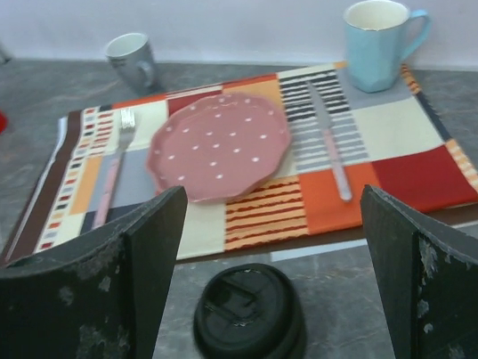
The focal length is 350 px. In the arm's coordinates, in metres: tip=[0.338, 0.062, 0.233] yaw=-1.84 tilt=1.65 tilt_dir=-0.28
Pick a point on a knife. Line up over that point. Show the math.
Knife: pixel (324, 118)
Where the gripper would land: (308, 335)
Error right in the picture ~ 0.042 m
Error up in the picture ~ 0.283 m
Picture right, in the arm's axes = (cos(yaw), sin(yaw)) = (cos(-1.84), sin(-1.84)) = (-0.266, -0.964)
Picture up, in the arm's axes = (-sin(yaw), cos(yaw)) = (0.964, -0.266)
Move = error right * picture right + error up * picture up = 0.042 * (-0.266, -0.964) + 0.283 * (0.964, -0.266) = (0.262, -0.116) m
Goal = tip + move = (0.338, 0.062) + (0.262, -0.116) = (0.600, -0.054) m
Distance to move = sqrt(0.262**2 + (-0.116)**2) = 0.287 m
Lined up before moving (within 0.02 m)? 0.287 >= 0.02, so no
